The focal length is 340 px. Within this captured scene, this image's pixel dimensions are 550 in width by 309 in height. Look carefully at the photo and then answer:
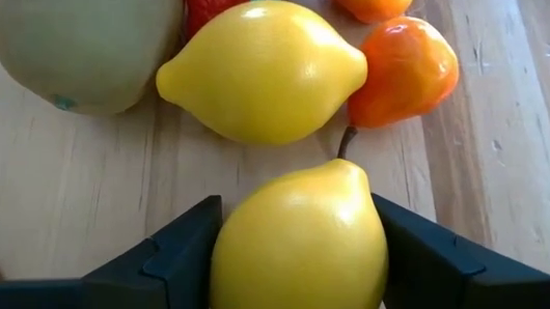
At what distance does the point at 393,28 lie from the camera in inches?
3.97

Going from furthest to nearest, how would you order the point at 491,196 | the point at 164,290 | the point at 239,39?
the point at 491,196, the point at 239,39, the point at 164,290

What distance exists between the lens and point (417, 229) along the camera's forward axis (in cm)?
7.8

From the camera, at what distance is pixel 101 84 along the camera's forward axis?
3.80 inches

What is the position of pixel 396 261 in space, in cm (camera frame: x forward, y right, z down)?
(8.3, 2.9, 2.6)

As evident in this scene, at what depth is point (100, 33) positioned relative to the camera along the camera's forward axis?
0.092 m

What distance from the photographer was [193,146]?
0.119m

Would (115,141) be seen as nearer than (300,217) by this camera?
No

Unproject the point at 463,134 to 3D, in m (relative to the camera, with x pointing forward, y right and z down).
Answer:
(0.118, 0.065, -0.007)

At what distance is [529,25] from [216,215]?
136 millimetres

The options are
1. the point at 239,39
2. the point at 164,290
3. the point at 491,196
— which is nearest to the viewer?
the point at 164,290

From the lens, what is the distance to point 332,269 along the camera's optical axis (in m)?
0.072

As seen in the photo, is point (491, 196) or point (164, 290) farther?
point (491, 196)

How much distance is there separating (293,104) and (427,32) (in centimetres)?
4.5

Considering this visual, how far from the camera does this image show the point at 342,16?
0.132 meters

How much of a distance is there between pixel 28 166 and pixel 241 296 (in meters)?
0.098

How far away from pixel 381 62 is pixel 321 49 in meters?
0.021

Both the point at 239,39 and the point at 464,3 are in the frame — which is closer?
the point at 239,39

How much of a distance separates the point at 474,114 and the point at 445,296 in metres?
0.078

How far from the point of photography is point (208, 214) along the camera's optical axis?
0.088 metres

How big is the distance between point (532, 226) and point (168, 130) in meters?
0.125

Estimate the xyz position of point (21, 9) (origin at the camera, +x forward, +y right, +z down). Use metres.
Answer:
(0.089, -0.070, -0.040)

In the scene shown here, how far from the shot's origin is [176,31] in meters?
0.110
